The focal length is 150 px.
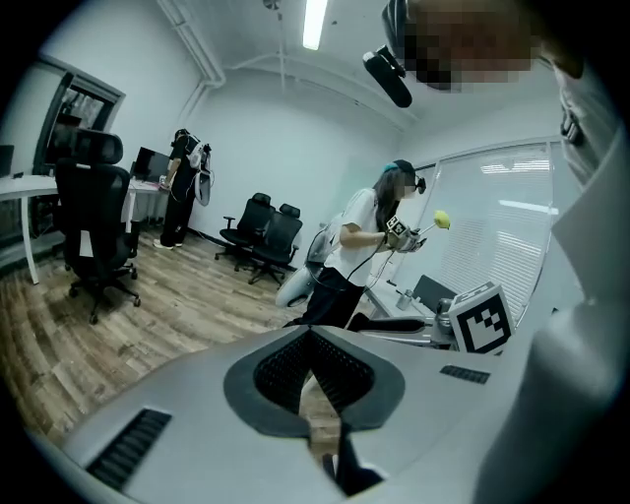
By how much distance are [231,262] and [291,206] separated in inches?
51.48

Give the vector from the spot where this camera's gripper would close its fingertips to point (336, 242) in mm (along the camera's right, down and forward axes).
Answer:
(126, -109, 726)

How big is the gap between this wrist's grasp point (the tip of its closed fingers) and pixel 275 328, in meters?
1.43

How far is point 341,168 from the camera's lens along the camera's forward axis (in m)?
2.32

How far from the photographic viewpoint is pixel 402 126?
205.4cm

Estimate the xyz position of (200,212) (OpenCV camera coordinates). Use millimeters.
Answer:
(-2004, -723, 2242)

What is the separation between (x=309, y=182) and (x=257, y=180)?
866 millimetres

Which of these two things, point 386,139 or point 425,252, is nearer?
point 425,252

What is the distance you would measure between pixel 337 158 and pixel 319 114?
0.89 metres

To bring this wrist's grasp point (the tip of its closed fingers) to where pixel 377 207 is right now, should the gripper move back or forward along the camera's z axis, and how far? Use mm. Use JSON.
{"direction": "forward", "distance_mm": 652}

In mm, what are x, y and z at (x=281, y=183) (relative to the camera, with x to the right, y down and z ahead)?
(-519, -1138, 2293)

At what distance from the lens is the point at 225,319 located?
1133mm

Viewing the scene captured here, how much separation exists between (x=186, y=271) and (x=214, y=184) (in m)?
1.58

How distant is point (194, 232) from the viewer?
7.575ft

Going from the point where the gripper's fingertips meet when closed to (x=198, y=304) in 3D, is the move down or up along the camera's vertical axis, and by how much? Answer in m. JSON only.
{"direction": "down", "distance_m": 0.419}

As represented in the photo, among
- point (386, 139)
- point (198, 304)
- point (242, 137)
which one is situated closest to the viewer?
point (198, 304)

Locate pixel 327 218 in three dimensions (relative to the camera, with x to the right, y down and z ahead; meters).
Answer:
(0.253, -0.595, 2.510)

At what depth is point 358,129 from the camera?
215.8cm

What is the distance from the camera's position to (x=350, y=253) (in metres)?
0.79

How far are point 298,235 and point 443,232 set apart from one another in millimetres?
2054

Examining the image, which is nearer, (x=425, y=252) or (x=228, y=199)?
(x=425, y=252)

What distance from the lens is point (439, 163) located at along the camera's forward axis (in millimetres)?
1315

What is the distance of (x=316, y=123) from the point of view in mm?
2070

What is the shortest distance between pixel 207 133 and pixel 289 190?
1871mm

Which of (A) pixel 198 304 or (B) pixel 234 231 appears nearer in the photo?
(A) pixel 198 304

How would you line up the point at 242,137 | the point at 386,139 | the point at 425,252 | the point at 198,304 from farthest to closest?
the point at 386,139
the point at 242,137
the point at 425,252
the point at 198,304

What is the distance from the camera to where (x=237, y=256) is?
238.1 centimetres
